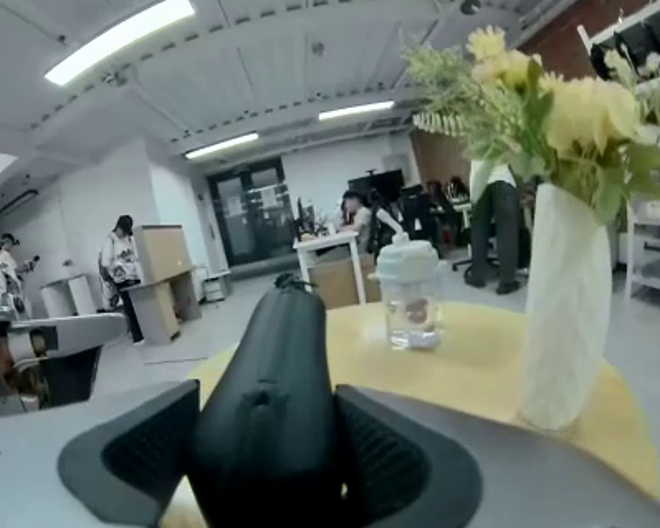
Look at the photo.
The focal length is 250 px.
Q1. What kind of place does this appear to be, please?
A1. An indoor office or workshop

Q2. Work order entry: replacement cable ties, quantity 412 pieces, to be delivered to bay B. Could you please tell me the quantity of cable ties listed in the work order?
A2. 412 pieces

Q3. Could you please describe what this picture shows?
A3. A wide-angle view past a dark gripper shows a bottle and a vase of flowers on a round table, with several people working in the room behind.

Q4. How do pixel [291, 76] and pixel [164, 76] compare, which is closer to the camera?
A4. Pixel [164, 76].

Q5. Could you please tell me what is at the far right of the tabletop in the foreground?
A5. A white vase of flowers

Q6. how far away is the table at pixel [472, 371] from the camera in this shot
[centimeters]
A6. Around 31 cm.

